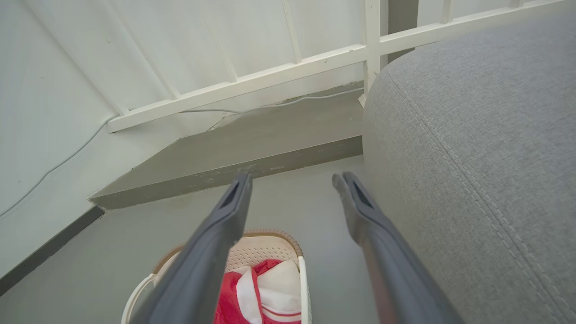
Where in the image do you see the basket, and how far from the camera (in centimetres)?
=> column 265, row 245, 40.9 centimetres
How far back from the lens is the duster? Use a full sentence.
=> This image doesn't seem to have a duster in it.
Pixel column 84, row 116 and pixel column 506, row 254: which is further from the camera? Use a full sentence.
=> Of the pair pixel column 84, row 116 and pixel column 506, row 254, the one farther out is pixel column 84, row 116.
